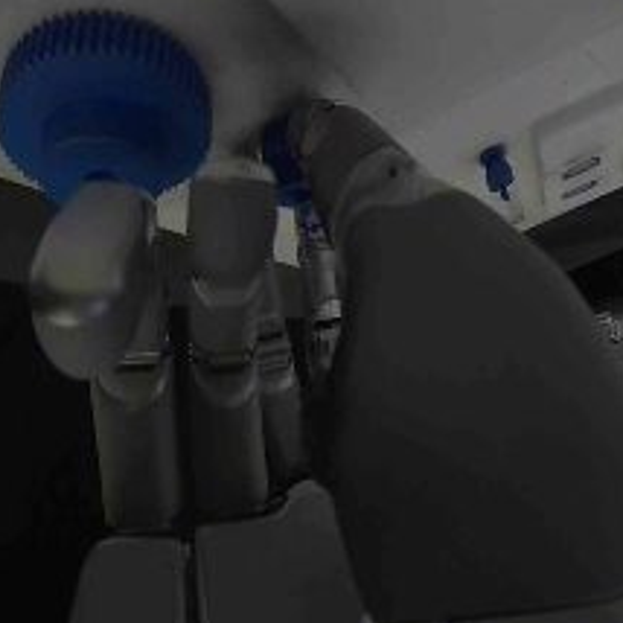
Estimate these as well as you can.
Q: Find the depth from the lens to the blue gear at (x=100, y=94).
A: 8.2 centimetres
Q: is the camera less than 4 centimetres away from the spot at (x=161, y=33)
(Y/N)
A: N
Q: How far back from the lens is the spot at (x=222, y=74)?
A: 10.2 centimetres
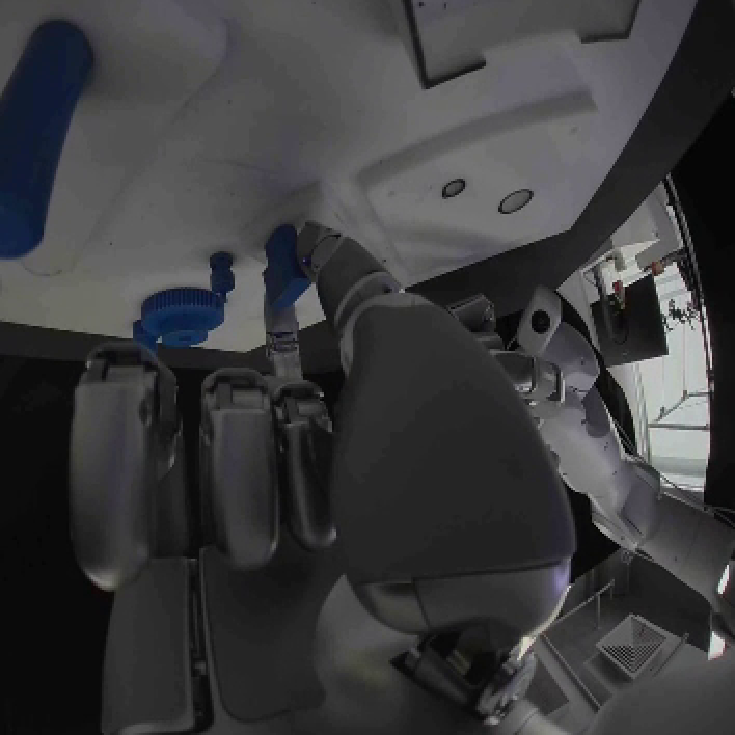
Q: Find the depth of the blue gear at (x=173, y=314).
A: 15.4 centimetres
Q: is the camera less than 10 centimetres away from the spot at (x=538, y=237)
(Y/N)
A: N
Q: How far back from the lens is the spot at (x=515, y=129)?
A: 9.1 centimetres
